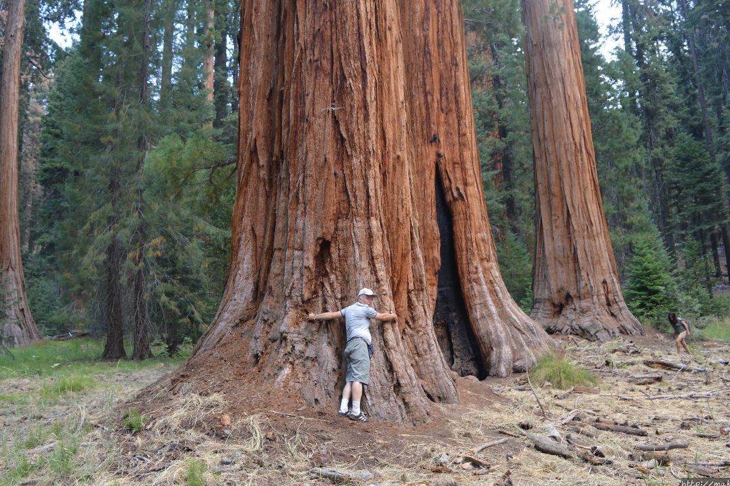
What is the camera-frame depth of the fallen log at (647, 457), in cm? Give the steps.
Edge pixels: (628, 456), (670, 460)
Physical size across the line of sight ~ 31.4 cm
Apparent size = sqrt((670 - 628)**2 + (460 - 456)**2) = 42 px
Focal length ~ 600 px
Distance = focal length * physical size / apparent size = 600 * 31.4 / 42 = 448.6 cm
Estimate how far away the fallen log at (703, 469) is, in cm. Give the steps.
Edge pixels: (683, 465), (717, 473)
Physical size across the line of sight ~ 23.5 cm
Apparent size = sqrt((717 - 683)**2 + (473 - 465)**2) = 35 px
Distance = focal length * physical size / apparent size = 600 * 23.5 / 35 = 402.9 cm
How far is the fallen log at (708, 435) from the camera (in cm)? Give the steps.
Edge pixels: (693, 435), (720, 436)
Physical size across the line of sight ~ 22.8 cm
Apparent size = sqrt((720 - 693)**2 + (436 - 435)**2) = 27 px
Distance = focal length * physical size / apparent size = 600 * 22.8 / 27 = 506.7 cm
